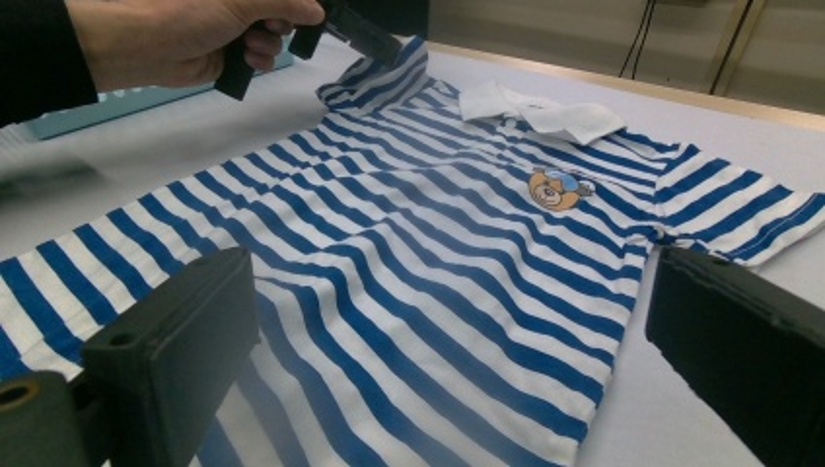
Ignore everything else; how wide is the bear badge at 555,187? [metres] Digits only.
0.032
